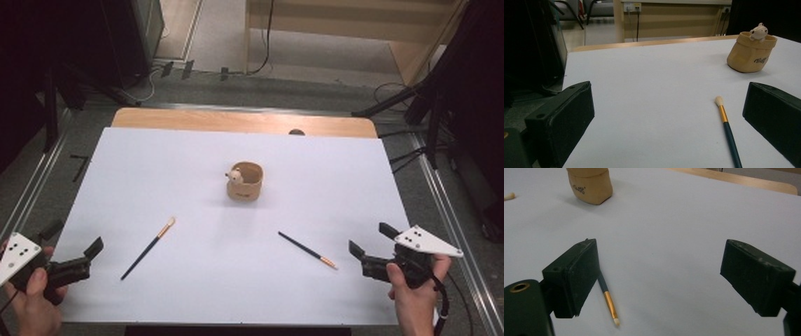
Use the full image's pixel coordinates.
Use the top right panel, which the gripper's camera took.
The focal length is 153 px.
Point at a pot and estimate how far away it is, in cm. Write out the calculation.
Pixel: (751, 53)
Edges: (736, 40), (769, 56)
Apparent size = sqrt((769 - 736)^2 + (56 - 40)^2) = 37 px
Actual size ≈ 7.6 cm
Distance from the camera = focal length * actual size / apparent size = 153 * 7.6 / 37 = 31.4 cm
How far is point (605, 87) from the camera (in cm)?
27.1
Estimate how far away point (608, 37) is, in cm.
266.1
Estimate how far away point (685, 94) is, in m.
0.267
